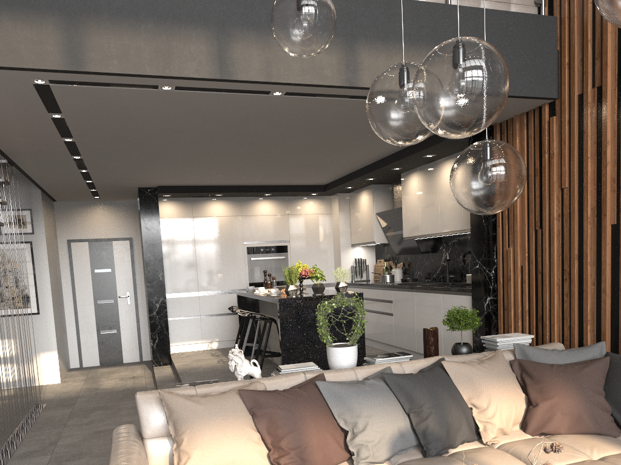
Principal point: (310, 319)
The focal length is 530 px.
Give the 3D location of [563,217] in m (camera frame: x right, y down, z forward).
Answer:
(1.99, -0.80, 4.17)

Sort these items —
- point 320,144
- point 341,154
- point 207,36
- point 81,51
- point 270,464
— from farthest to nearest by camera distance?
point 341,154 → point 320,144 → point 207,36 → point 81,51 → point 270,464

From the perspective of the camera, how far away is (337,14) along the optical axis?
3499 mm

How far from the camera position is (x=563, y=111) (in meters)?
4.05

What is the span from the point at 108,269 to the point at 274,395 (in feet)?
21.7

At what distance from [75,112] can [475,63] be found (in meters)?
3.44

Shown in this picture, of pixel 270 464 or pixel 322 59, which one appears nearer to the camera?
pixel 270 464

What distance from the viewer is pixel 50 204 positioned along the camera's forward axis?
786cm

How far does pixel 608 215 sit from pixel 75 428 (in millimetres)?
4952

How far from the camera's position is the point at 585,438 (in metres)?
3.04

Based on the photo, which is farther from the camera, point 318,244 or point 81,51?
point 318,244

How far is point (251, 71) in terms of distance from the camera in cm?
335

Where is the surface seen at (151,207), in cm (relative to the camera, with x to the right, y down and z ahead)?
(-222, -156, 740)

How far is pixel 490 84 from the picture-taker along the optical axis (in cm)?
125

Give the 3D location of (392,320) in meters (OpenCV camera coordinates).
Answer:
(1.06, 0.02, 6.87)

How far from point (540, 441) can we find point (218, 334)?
5824 mm

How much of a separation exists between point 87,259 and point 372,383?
6.78 meters

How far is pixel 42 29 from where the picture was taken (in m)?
2.97

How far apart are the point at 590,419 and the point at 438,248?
157 inches

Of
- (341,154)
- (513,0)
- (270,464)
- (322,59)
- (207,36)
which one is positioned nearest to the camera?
(270,464)

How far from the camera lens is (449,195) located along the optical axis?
18.8ft

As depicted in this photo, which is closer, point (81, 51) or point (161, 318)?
point (81, 51)

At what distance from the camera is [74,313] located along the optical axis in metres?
8.49
